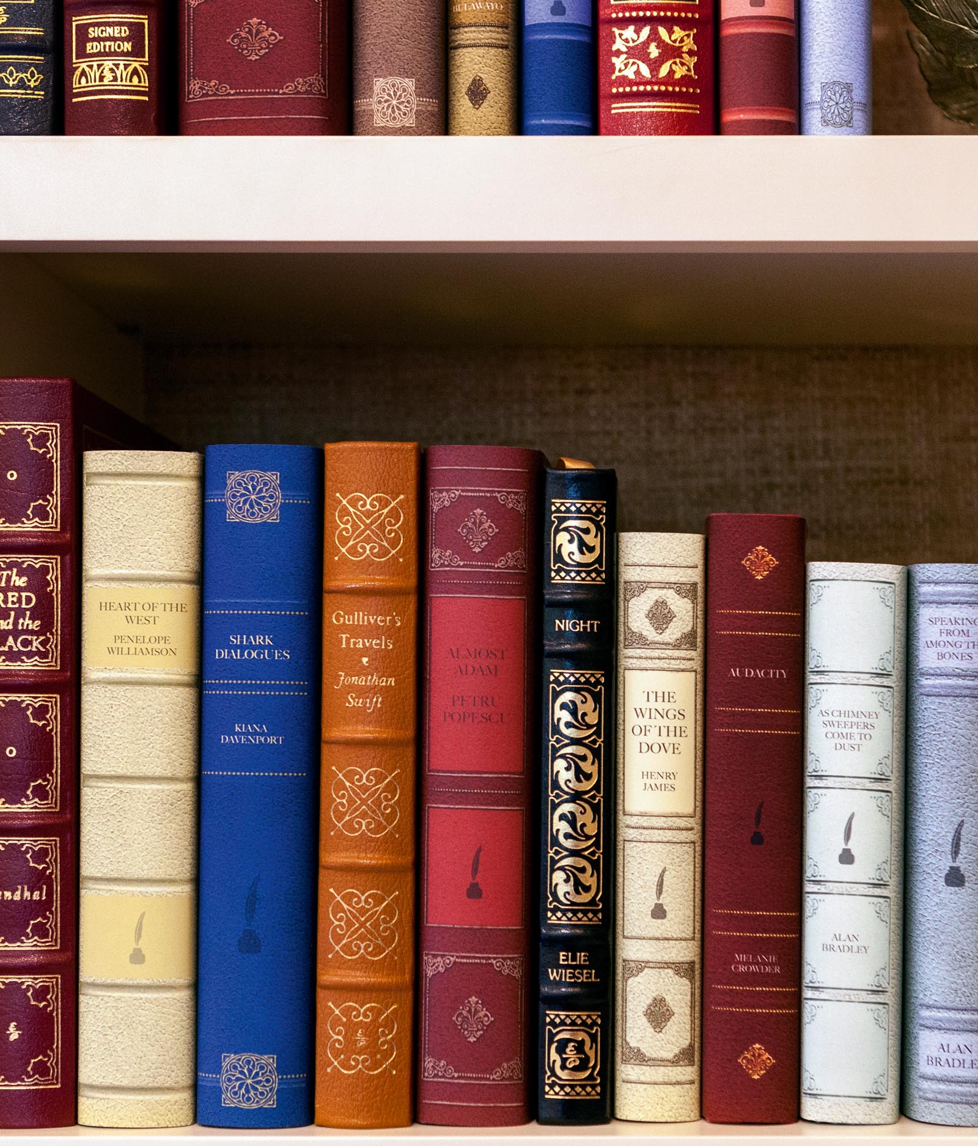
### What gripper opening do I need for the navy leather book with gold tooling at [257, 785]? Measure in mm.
40 millimetres.

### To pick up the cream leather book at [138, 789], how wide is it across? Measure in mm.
38 millimetres.

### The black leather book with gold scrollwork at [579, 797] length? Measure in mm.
225 millimetres.

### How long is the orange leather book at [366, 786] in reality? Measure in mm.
236 millimetres.

